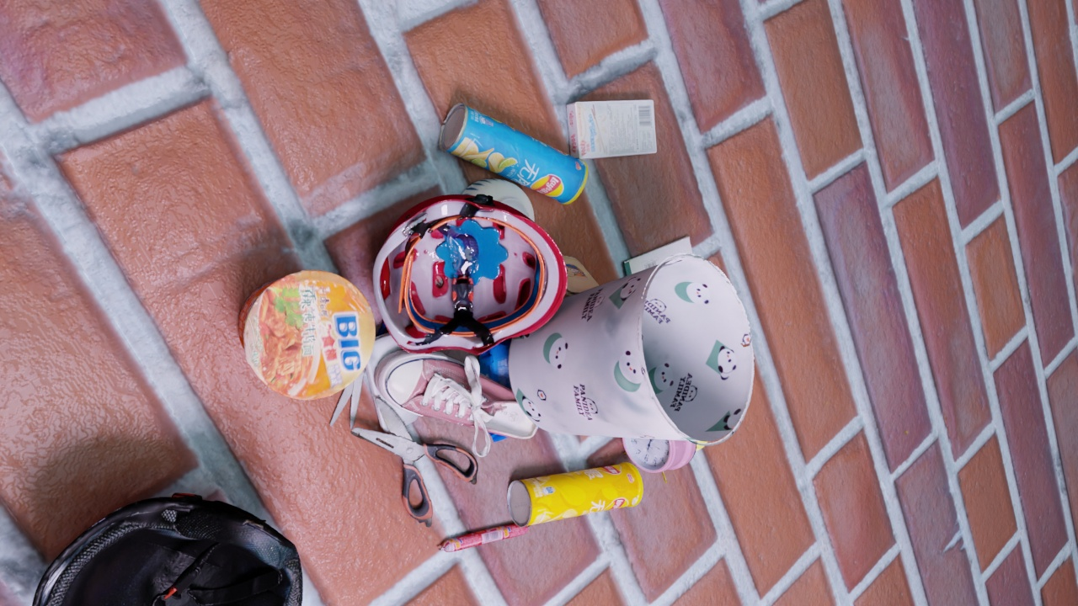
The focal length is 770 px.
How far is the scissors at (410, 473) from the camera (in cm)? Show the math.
Opposite edges: (356, 427), (427, 526)
Physical size across the view ~ 16.9 cm
Size in pixels = sqrt((427 - 356)**2 + (526 - 427)**2) = 122 px
Depth = focal length * physical size / size in pixels = 770 * 16.9 / 122 = 106.7 cm
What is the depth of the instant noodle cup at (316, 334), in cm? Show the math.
Opposite edges: (240, 335), (375, 334)
Physical size across the view ~ 16.2 cm
Size in pixels = sqrt((375 - 240)**2 + (335 - 334)**2) = 135 px
Depth = focal length * physical size / size in pixels = 770 * 16.2 / 135 = 92.4 cm
